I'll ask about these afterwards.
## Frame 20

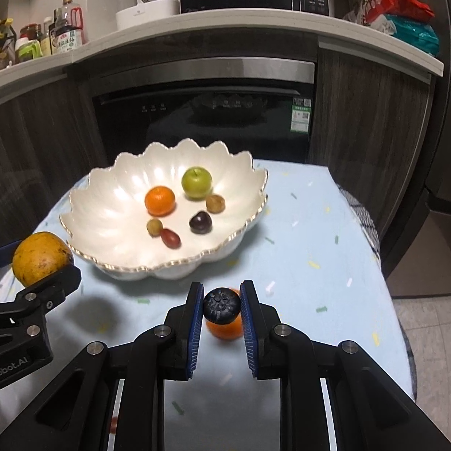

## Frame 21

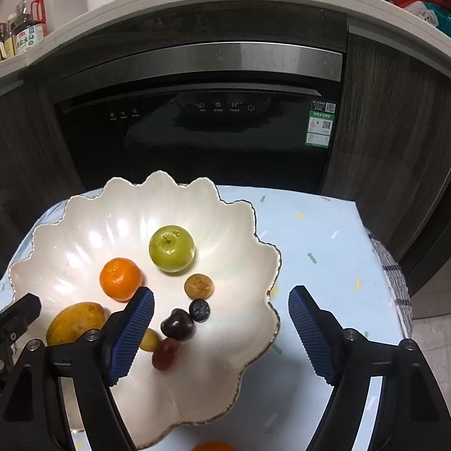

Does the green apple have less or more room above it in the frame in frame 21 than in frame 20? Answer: More
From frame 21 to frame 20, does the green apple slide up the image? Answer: Yes
